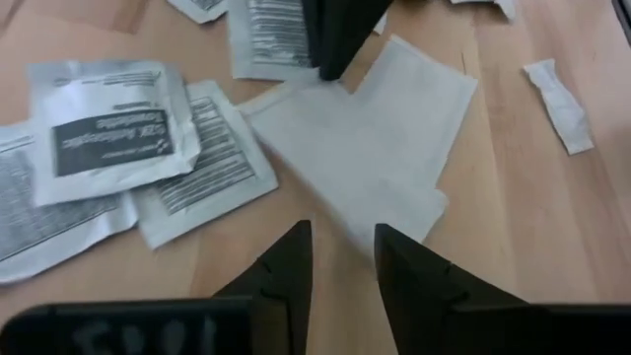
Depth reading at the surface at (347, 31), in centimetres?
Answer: 13.1
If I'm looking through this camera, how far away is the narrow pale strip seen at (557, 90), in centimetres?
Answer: 19.2
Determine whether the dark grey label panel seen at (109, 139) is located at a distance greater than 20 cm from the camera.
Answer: No.
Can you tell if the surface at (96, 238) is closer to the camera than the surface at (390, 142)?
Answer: Yes.
